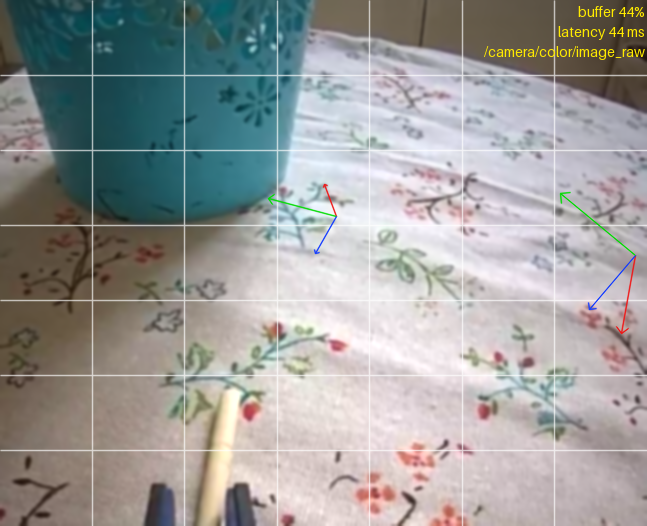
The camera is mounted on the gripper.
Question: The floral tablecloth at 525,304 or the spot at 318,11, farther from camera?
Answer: The spot at 318,11

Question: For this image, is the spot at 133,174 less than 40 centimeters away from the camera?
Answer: Yes

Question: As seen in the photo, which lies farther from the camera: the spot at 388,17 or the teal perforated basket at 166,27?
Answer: The spot at 388,17

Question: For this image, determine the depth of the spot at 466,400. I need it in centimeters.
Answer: 15.5 centimeters

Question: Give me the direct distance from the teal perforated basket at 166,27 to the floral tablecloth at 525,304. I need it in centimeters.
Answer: 14.6 centimeters

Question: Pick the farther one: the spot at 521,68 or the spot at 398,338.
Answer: The spot at 521,68

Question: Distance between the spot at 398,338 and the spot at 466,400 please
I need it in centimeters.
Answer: 2.9 centimeters

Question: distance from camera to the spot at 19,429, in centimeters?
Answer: 12.8 centimeters

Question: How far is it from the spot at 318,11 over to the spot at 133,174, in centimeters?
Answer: 101.0 centimeters

